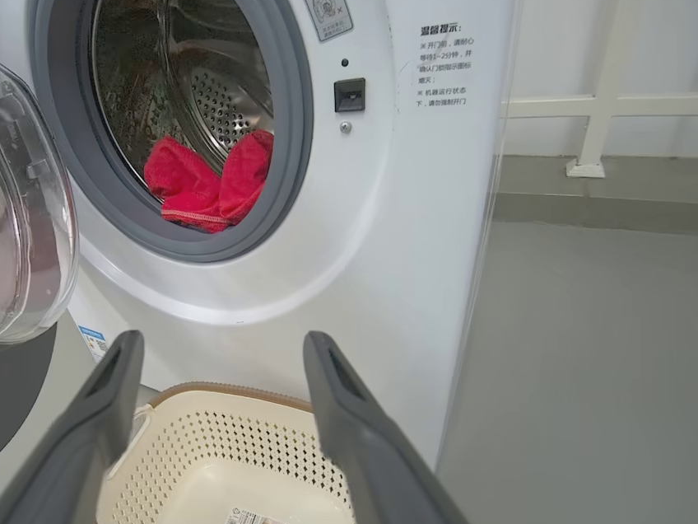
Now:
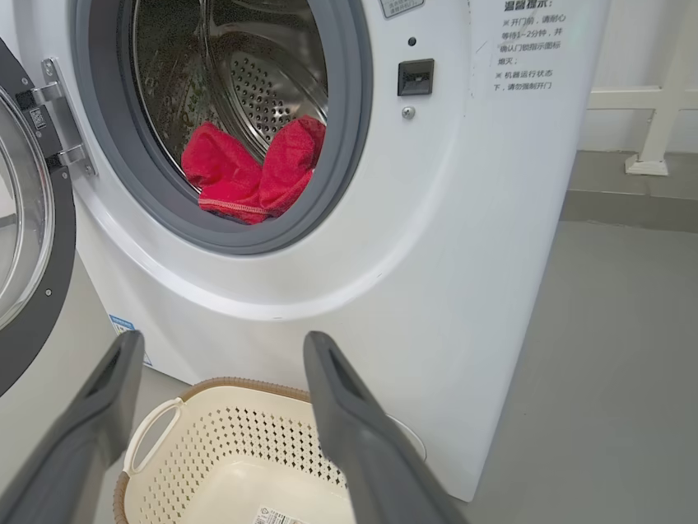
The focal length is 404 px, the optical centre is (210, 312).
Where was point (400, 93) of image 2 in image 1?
[337, 109]
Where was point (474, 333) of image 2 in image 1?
[417, 328]
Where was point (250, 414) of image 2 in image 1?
[220, 418]
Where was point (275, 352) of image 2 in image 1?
[240, 355]
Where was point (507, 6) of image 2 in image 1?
[423, 31]
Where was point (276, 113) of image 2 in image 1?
[237, 125]
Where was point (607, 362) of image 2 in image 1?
[552, 353]
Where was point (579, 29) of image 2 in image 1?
[486, 51]
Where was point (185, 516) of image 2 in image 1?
[158, 520]
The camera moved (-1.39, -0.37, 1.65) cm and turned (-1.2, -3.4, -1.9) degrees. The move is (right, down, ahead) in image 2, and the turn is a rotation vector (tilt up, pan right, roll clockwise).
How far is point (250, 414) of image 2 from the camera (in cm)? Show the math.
Same point in image 1: (220, 418)
Lens distortion: small
Corrected for the turn = (220, 418) rotated by (1.2, 3.4, 1.9) degrees = (241, 410)
Parallax in x = 241 - 250 = -9 px, too small to triangulate
Estimated depth ≈ 57.0 cm
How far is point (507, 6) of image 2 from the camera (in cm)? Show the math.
Same point in image 1: (423, 31)
Lens distortion: too large to triangulate
Estimated depth ≈ 21.5 cm
